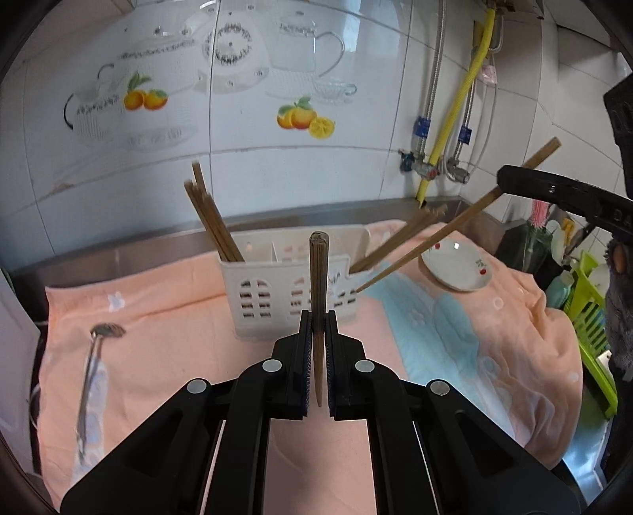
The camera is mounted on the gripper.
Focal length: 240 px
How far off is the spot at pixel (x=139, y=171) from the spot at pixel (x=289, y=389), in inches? 13.8 in
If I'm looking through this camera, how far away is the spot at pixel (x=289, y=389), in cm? 7.2 cm
